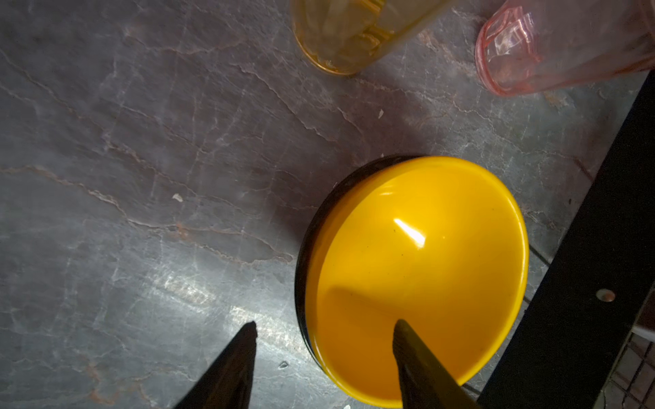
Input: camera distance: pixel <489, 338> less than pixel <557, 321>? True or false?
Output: True
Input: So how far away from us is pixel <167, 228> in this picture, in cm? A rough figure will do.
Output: 14
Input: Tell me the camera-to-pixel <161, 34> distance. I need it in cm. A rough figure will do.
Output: 13
